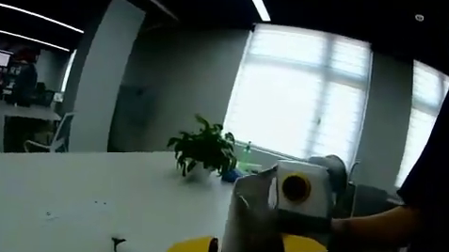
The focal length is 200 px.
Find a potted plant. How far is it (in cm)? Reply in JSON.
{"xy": [203, 151], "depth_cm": 103.9}
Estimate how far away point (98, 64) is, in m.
2.089
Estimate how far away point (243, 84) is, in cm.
270.5
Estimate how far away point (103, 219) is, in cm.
45.0
